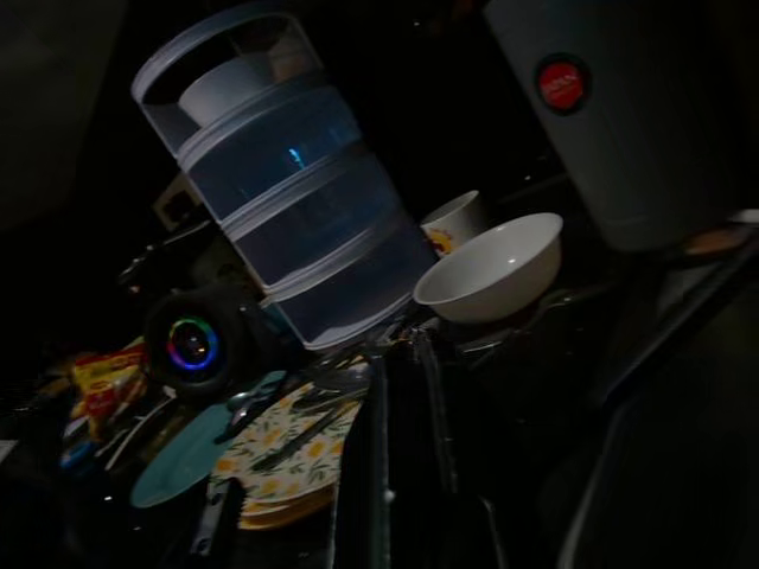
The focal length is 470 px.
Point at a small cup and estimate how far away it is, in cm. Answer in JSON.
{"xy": [457, 222], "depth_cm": 57.0}
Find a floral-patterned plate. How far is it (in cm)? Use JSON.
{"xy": [310, 471], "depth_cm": 31.8}
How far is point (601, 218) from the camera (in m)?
0.411
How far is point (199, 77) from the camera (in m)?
0.561
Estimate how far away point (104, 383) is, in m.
1.003
